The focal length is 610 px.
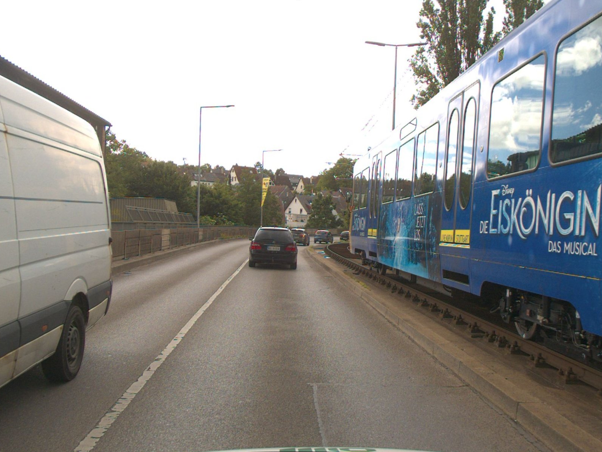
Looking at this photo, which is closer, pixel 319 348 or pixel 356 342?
pixel 319 348

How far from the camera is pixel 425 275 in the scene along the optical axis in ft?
33.9

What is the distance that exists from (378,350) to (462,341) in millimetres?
1042

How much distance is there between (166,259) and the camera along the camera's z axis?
24787 mm

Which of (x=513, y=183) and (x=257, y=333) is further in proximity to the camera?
(x=257, y=333)

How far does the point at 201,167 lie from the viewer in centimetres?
4946

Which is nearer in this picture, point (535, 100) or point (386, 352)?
point (535, 100)

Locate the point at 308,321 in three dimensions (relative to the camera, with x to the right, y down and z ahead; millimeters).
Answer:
(120, 1484, 9939)

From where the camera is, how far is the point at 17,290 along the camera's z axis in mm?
4429

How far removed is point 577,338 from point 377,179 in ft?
34.0

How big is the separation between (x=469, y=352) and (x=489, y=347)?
3.93 feet

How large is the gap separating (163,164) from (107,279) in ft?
228

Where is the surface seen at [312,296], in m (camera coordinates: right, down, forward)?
(0.26, 1.50, 13.62)

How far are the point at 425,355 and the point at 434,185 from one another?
334 centimetres

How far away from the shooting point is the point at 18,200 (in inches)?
178

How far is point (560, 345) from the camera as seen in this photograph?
21.0 ft

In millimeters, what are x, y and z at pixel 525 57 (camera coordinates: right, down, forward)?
(2392, -1715, 6491)

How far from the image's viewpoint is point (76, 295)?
18.8 ft

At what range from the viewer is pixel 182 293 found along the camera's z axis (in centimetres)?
1320

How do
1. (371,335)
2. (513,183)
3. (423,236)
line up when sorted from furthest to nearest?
(423,236), (371,335), (513,183)

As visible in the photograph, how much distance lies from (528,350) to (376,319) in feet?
11.0

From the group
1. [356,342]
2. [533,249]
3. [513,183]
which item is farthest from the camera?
[356,342]

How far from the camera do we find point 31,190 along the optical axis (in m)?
4.78
